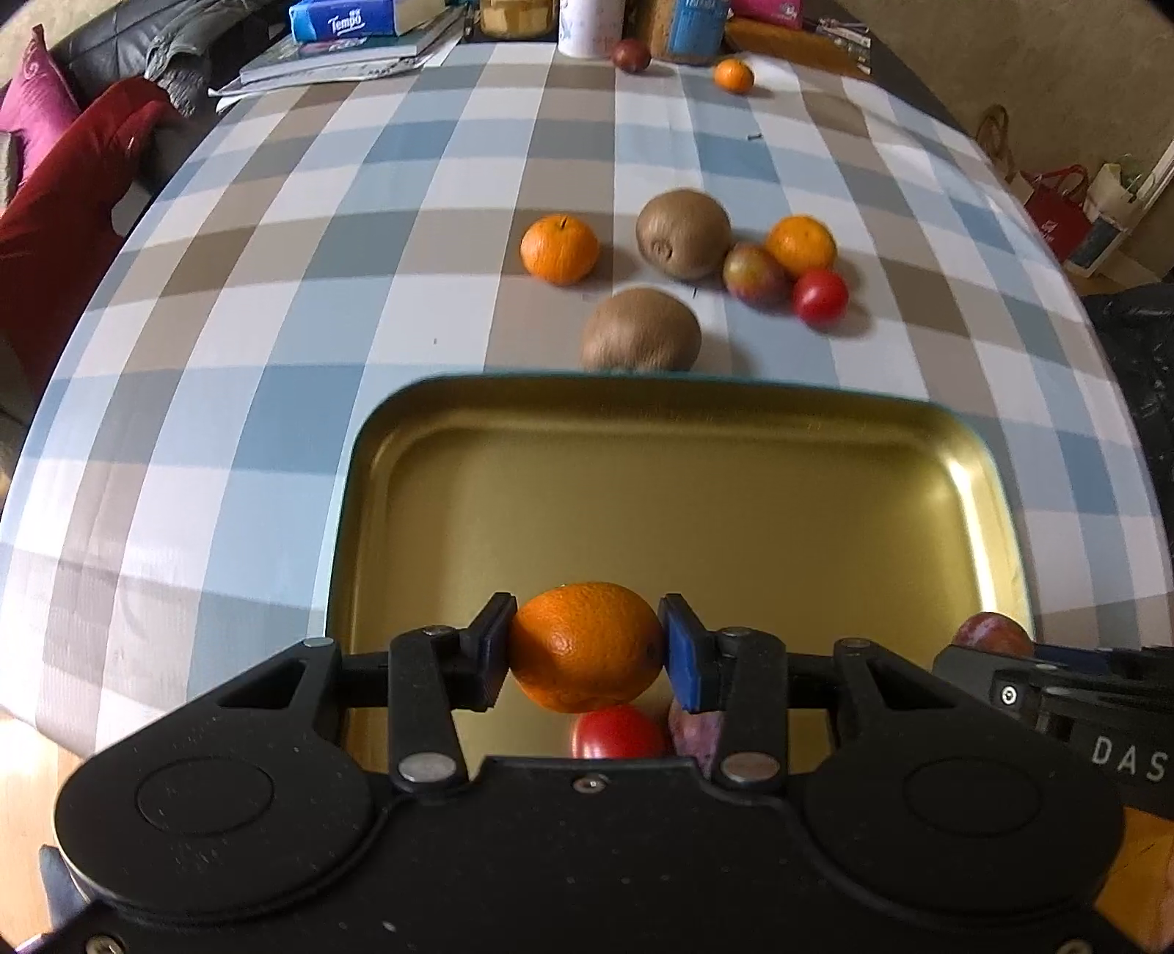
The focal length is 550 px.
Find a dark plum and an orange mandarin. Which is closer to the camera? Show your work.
Dark plum: at (630, 54), depth ~ 40.7 cm
Orange mandarin: at (582, 646), depth ~ 12.8 cm
Depths: 12.8 < 40.7
Closer: orange mandarin
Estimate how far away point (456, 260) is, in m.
0.30
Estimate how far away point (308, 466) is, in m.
0.24
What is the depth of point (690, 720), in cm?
18.2
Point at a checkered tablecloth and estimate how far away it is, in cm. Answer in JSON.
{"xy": [293, 366], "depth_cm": 26.8}
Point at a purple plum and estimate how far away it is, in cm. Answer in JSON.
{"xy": [694, 730], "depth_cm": 18.0}
